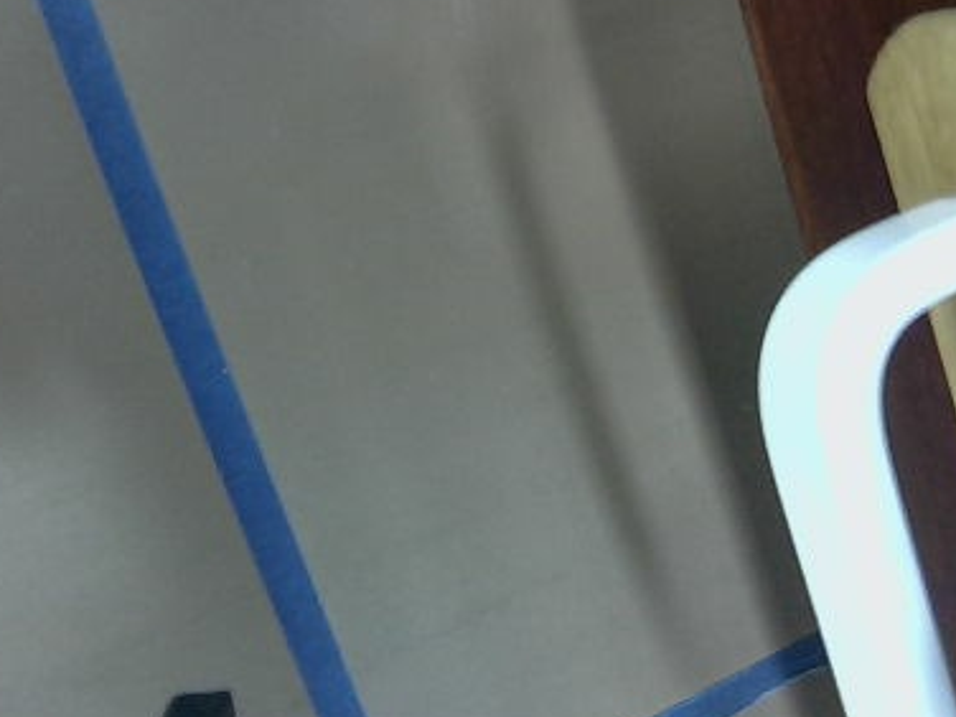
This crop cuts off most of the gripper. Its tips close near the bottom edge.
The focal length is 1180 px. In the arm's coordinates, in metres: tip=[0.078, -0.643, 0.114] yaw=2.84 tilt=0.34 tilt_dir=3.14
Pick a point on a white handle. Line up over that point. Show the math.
White handle: pixel (842, 311)
Going straight down, the gripper lands at: (392, 536)
Error right in the image ≈ 0.023 m
Error up in the image ≈ 0.054 m
Image right, in the arm's axes = (cos(yaw), sin(yaw)) = (cos(2.84), sin(2.84)) = (-0.955, 0.297)
Image up, in the arm's axes = (-sin(yaw), cos(yaw)) = (-0.297, -0.955)
Move = error right × image right + error up × image up = 0.023 × (-0.955, 0.297) + 0.054 × (-0.297, -0.955) = (-0.038, -0.045) m
New position = tip + move = (0.078, -0.643) + (-0.038, -0.045) = (0.040, -0.688) m
Distance to move = √((-0.038)² + (-0.045)²) = 0.059 m
Lined up already (within 0.02 m)? 0.059 ≥ 0.02, so no
